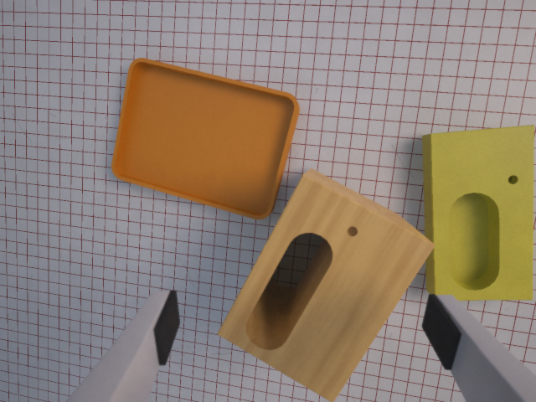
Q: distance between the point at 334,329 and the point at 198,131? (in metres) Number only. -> 0.141
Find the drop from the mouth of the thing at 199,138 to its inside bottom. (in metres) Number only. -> 0.008
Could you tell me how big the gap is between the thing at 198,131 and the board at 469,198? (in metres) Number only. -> 0.071
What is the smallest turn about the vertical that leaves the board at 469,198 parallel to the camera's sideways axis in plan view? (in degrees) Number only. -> 85
